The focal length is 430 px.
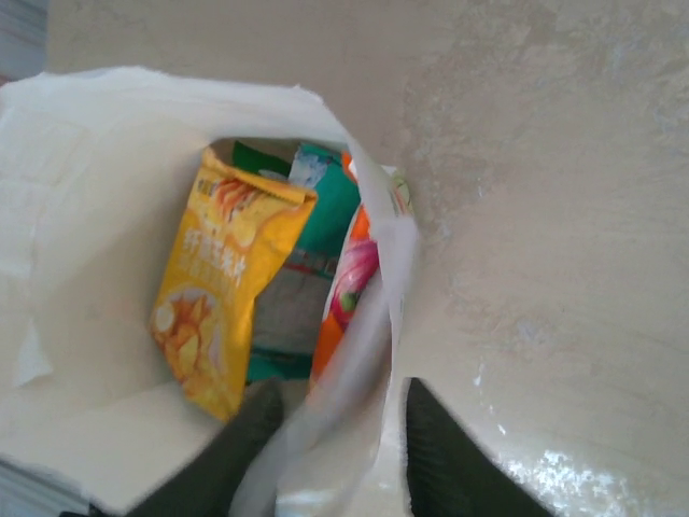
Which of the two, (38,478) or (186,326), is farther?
(38,478)

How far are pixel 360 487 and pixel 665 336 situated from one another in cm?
29.2

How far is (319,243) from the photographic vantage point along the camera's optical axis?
0.951ft

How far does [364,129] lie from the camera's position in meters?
0.40

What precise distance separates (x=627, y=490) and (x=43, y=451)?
393mm

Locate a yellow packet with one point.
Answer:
(221,280)

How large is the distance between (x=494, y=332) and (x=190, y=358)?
24.3cm

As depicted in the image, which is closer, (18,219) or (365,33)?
(18,219)

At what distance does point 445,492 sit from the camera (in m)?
0.07

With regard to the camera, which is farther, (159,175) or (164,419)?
(159,175)

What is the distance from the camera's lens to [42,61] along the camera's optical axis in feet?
1.82

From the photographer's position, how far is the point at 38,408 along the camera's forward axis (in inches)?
8.75

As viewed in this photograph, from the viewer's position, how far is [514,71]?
34.8 cm

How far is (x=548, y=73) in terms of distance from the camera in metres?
0.34

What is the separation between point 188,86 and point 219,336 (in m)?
0.13

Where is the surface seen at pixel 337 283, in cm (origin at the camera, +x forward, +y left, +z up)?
(21.6, 0.2, -1.4)

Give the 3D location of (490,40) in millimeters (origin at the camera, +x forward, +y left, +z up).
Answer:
(354, -125, 181)

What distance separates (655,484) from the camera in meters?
0.32
